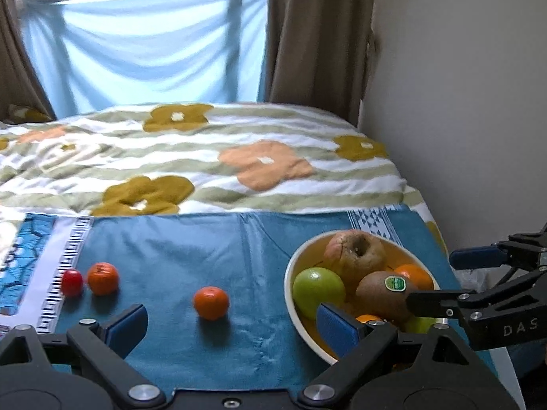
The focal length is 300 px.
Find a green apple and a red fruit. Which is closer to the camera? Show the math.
Green apple: pixel (315, 286), depth ≈ 28.2 cm
Red fruit: pixel (72, 279), depth ≈ 31.1 cm
Depths: 28.2 < 31.1
Closer: green apple
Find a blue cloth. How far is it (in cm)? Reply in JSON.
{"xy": [191, 44], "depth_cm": 128.4}
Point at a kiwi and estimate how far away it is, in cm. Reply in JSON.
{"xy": [381, 293], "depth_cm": 25.2}
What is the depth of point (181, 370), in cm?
26.6
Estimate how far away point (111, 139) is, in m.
1.018
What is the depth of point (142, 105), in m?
1.214
